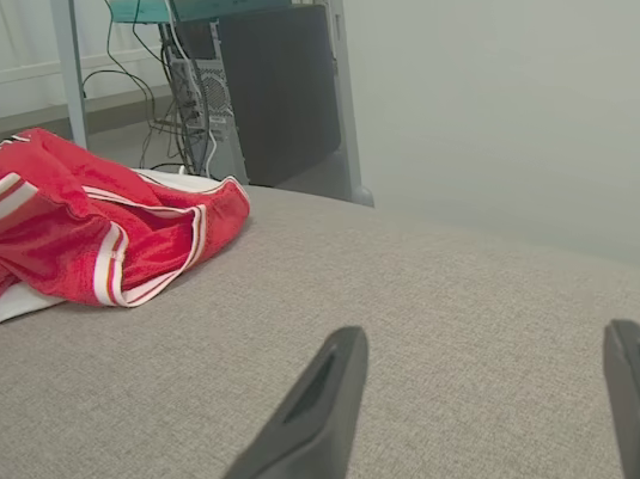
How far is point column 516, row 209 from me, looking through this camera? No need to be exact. 0.82 m
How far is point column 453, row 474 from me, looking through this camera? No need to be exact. 0.24 m
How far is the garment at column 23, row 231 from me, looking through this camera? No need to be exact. 0.43 m
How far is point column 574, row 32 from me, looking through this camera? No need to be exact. 0.67 m
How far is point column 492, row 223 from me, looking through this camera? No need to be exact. 0.85 m
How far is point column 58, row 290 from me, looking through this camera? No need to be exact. 0.44 m
